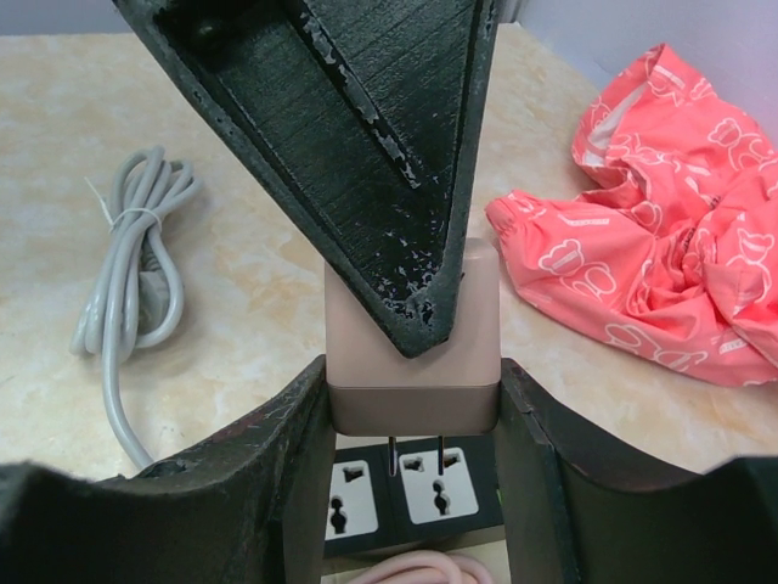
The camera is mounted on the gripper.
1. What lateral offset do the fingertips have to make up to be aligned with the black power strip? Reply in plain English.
Roughly 0.013 m left.
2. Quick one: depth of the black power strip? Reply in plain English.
Depth: 0.236 m.
